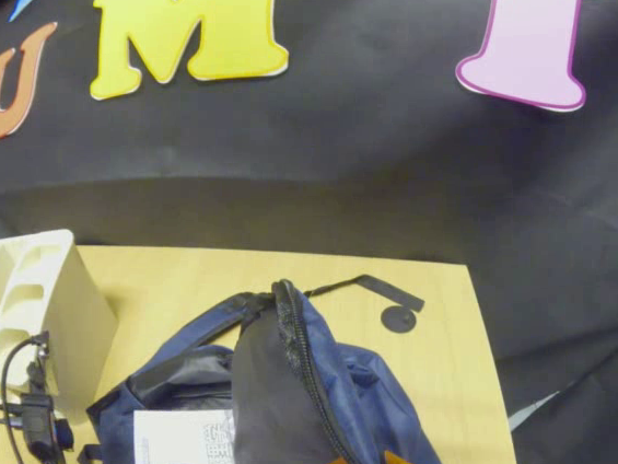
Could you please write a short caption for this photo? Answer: A backpack on a wooden table
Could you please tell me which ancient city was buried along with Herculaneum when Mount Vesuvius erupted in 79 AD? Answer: Pompeii
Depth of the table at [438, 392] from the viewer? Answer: 16.3 in
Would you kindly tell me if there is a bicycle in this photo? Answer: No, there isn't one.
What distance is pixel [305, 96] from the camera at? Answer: 18.3 in
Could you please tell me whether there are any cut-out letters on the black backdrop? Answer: Yes, there are.
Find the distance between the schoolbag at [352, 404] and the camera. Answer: 4.9 in
